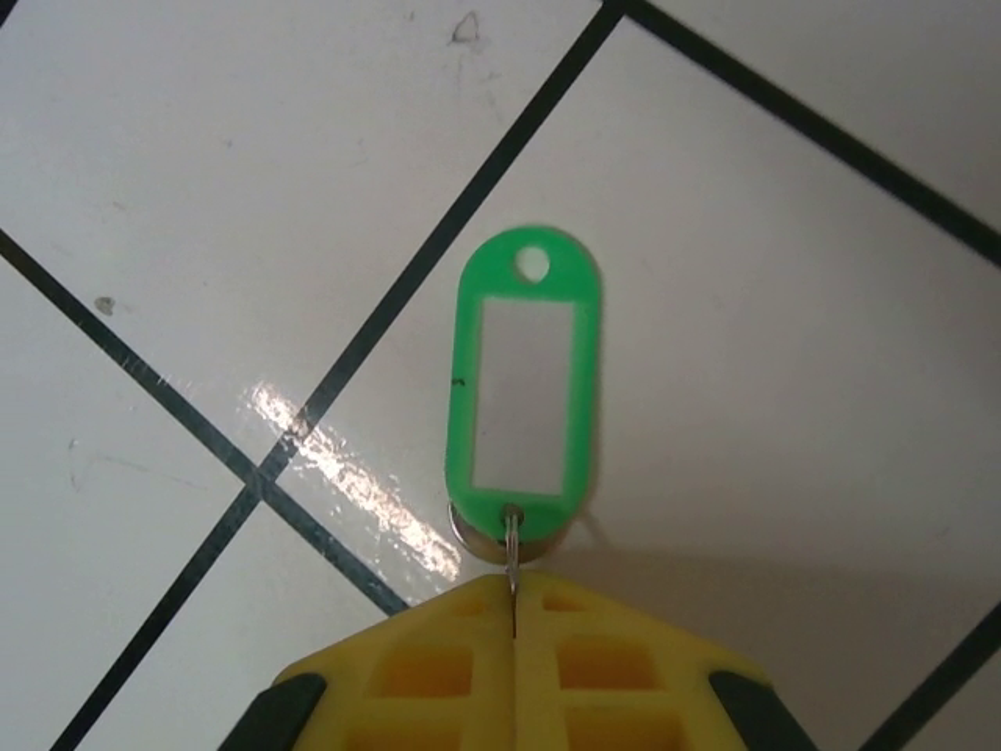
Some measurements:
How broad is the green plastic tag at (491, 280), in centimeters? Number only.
2.3
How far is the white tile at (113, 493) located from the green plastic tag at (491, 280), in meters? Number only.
0.081
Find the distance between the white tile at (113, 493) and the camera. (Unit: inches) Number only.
4.5
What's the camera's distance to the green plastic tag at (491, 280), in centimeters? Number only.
10.0
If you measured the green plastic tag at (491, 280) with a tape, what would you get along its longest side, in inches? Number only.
1.7
